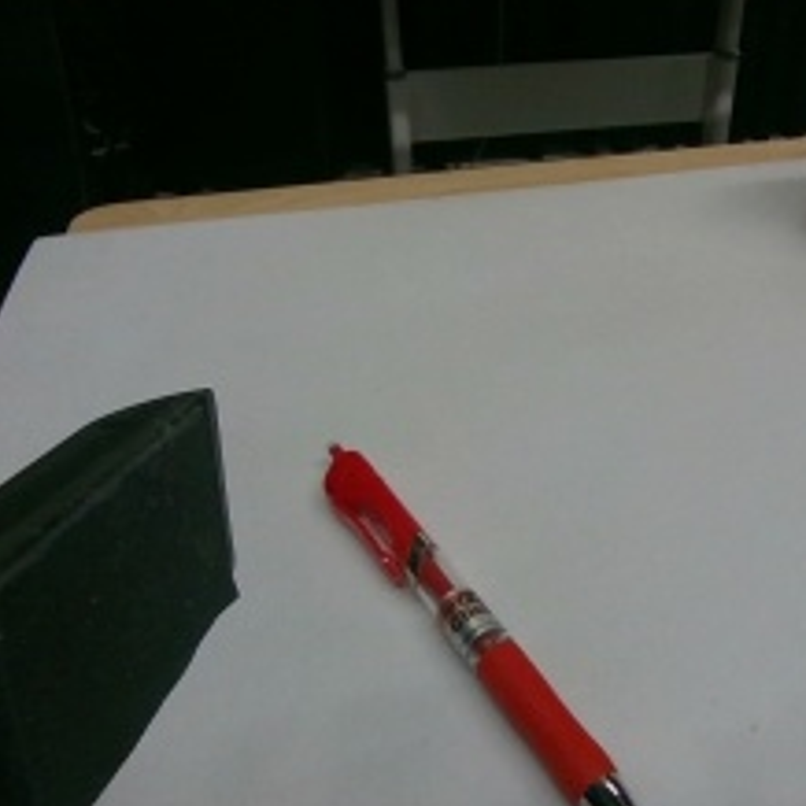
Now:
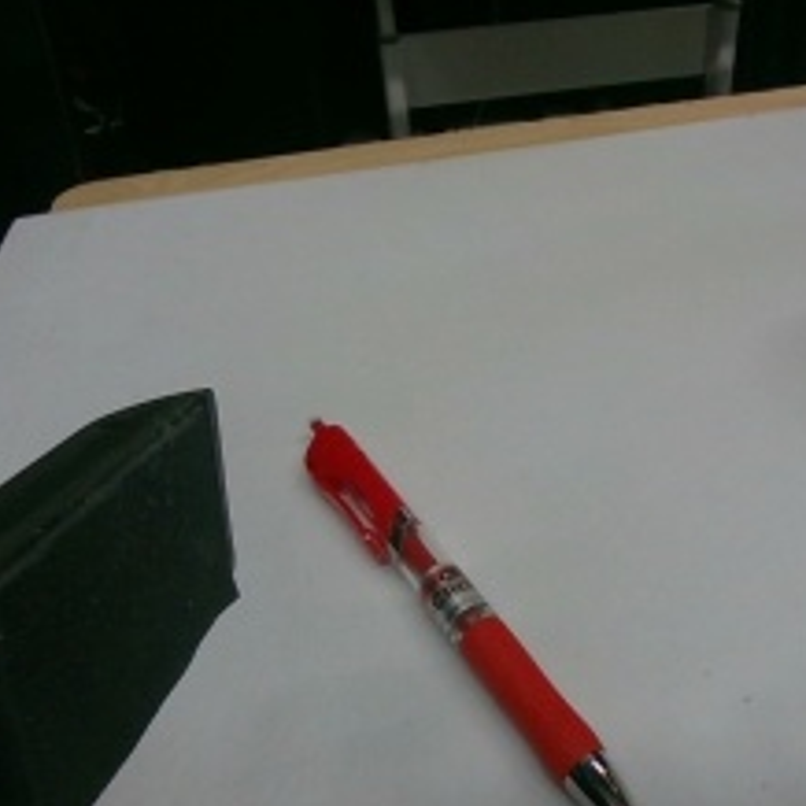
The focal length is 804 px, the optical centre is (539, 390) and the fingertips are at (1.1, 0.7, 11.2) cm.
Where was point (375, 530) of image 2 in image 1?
[393, 555]
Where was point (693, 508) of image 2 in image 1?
[699, 539]
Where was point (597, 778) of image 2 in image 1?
[611, 799]
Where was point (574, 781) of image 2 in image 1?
[589, 802]
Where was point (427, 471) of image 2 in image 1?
[439, 494]
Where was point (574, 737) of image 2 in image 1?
[589, 759]
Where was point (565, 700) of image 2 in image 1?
[579, 723]
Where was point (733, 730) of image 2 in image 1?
[741, 757]
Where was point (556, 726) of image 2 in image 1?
[570, 748]
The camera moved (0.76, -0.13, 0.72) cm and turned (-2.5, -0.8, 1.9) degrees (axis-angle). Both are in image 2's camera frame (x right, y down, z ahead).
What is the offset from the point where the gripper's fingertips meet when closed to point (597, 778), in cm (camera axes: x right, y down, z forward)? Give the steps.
Match in image 1: (611, 799)
Lens distortion: small
Corrected for the turn = (611, 799) rotated by (2.5, 0.8, -1.9) degrees = (633, 754)
Disparity in x = 633 - 597 = 36 px
Pixels from centre = 633 - 539 = 94 px
Depth = (focal length * move right - pixels from centre * move ahead) / disparity = (804 * 0.76 - 94 * 0.72) / 36 = (611.04 - 67.68) / 36 = 543.36 / 36 = 15.1 cm
Right of the camera = (x - centre x) * depth / focal length = (597 - 539) * 15.1 / 804 = 1.1 cm
Down from the camera = (y - centre y) * depth / focal length = (778 - 390) * 15.1 / 804 = 7.3 cm
From the fingertips = (right, down, depth) - fingertips = (1.1, 7.3, 15.1) - (1.1, 0.7, 11.2) = (0.0, 6.6, 3.9) cm
Between the fingers? no
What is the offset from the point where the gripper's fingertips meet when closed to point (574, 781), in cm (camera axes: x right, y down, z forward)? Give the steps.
Match in image 1: (589, 802)
Lens distortion: small
Corrected for the turn = (589, 802) rotated by (2.5, 0.8, -1.9) degrees = (612, 757)
Disparity in x = 612 - 574 = 38 px
Pixels from centre = 612 - 539 = 73 px
Depth = (focal length * move right - pixels from centre * move ahead) / disparity = (804 * 0.76 - 73 * 0.72) / 38 = (611.04 - 52.56) / 38 = 558.48 / 38 = 14.7 cm
Right of the camera = (x - centre x) * depth / focal length = (574 - 539) * 14.7 / 804 = 0.6 cm
Down from the camera = (y - centre y) * depth / focal length = (781 - 390) * 14.7 / 804 = 7.1 cm
From the fingertips = (right, down, depth) - fingertips = (0.6, 7.1, 14.7) - (1.1, 0.7, 11.2) = (-0.5, 6.4, 3.5) cm
Between the fingers? no
